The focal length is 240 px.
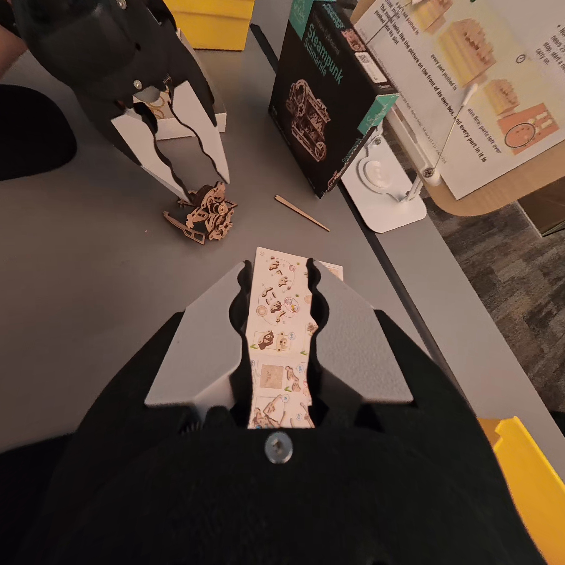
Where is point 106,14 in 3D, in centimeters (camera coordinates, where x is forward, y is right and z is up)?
(10.6, -7.9, 12.0)

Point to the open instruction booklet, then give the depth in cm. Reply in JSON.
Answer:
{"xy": [276, 308], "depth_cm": 31.6}

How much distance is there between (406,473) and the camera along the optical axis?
4.6 centimetres

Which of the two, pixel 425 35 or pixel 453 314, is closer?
pixel 425 35

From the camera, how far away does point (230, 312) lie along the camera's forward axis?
3.69 inches

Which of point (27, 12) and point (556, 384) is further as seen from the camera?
point (556, 384)

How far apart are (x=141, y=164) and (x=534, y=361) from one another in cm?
218.4

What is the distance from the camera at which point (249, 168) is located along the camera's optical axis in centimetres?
38.9

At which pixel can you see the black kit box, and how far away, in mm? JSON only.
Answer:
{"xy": [324, 101], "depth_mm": 319}

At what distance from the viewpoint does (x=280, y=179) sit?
1.313ft

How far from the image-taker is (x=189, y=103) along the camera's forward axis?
209 millimetres

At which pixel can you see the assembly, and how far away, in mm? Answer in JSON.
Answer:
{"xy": [211, 214], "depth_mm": 292}

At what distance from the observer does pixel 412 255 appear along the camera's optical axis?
0.437m

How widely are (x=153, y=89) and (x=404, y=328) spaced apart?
429 mm

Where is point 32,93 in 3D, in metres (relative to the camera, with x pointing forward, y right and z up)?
(0.301, -0.318, 0.240)

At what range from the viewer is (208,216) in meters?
0.286

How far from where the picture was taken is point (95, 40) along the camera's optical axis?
11.0 cm

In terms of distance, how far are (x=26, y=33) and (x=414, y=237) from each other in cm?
50.6

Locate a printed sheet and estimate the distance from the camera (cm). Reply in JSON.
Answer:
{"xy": [458, 76], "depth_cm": 27.0}

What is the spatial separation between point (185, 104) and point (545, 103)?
342 mm

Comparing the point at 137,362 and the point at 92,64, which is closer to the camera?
the point at 137,362
